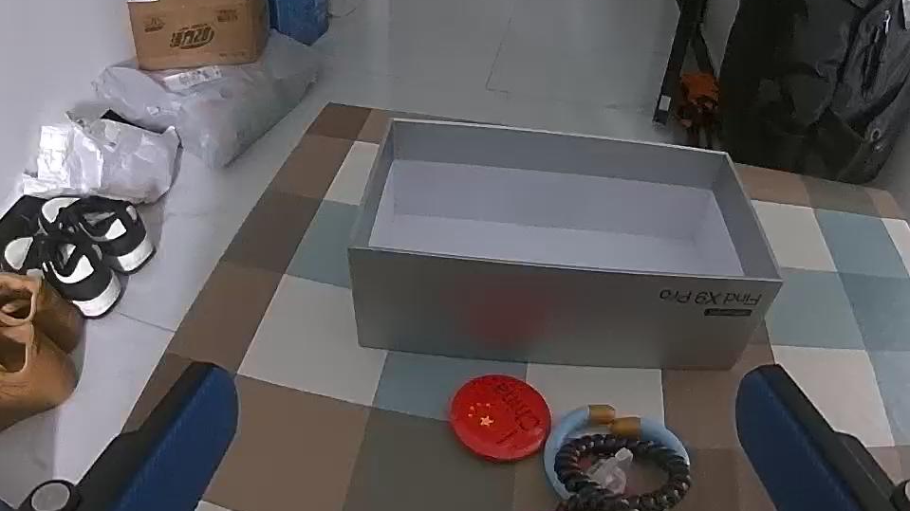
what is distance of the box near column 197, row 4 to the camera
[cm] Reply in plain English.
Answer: In camera coordinates, the box near column 197, row 4 has a depth of 95.3 centimeters.
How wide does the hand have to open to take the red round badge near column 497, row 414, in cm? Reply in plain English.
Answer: For the red round badge near column 497, row 414, the width is 4.1 centimeters.
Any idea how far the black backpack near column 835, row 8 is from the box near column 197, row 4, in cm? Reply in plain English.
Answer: The estimated distance from the box near column 197, row 4 to the black backpack near column 835, row 8 is 101.5 centimeters.
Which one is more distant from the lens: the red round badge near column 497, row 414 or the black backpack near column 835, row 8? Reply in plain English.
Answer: Between the red round badge near column 497, row 414 and the black backpack near column 835, row 8, the greater distance from the camera belongs to the black backpack.
